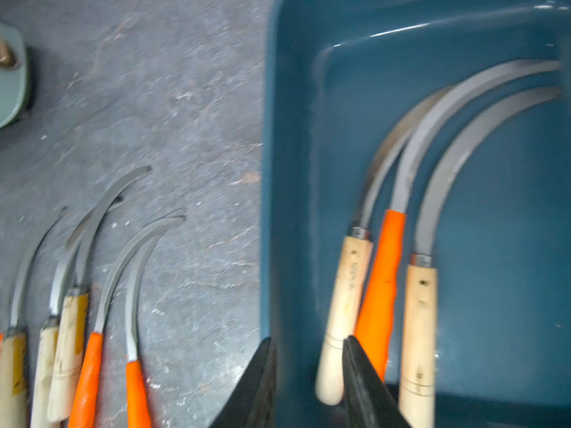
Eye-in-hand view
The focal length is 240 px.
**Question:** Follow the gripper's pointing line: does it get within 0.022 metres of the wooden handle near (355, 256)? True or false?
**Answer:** false

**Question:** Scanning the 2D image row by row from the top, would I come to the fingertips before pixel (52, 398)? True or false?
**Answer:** True.

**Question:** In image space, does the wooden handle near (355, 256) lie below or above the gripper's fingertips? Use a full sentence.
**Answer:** In the image, the wooden handle near (355, 256) is above the gripper's fingertips.

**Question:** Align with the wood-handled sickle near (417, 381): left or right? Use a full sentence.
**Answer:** In this image, the wood-handled sickle near (417, 381) sits on the gripper's right.

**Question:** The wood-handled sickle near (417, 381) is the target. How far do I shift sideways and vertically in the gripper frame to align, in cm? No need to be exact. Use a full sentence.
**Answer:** Move the gripper 8 centimetres to the right and 9 centimetres down.

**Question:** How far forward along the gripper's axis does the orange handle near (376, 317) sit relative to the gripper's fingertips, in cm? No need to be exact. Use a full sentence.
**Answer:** The along-axis distance from the fingertips to the orange handle near (376, 317) works out to 7 centimetres.

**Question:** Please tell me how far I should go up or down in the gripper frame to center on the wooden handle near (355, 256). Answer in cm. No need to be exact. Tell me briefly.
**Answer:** Go 3 centimetres down.

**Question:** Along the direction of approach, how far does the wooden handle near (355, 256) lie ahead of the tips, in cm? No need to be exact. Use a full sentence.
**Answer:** Ignoring sideways offset, the wooden handle near (355, 256) is ahead of the fingertips along the tool axis by 10 centimetres.

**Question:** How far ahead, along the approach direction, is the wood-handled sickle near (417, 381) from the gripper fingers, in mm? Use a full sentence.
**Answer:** The remaining forward travel before the fingers are even with the wood-handled sickle near (417, 381) is 41 millimetres.

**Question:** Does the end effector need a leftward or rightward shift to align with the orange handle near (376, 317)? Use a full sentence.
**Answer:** With respect to the fingers, the orange handle near (376, 317) is located on the right.

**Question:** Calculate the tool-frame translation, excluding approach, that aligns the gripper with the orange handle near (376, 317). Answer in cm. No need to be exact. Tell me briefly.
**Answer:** You'd move 5 centimetres to the right and 6 centimetres down.

